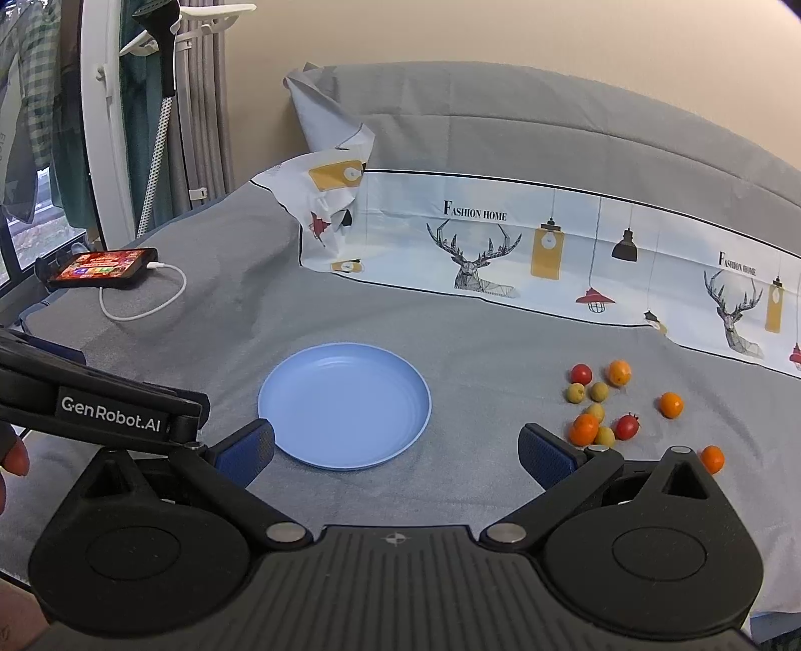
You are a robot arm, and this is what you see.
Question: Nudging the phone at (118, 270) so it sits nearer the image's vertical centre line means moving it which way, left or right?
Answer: right

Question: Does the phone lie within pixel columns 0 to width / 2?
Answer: yes

